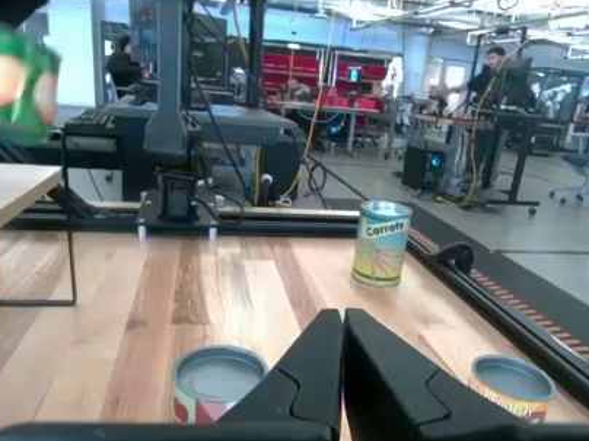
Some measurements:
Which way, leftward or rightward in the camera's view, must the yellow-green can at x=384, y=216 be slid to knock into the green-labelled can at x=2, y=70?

Leftward

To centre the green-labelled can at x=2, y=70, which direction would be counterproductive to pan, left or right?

Right

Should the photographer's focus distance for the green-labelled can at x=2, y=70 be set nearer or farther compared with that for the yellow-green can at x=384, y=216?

Nearer

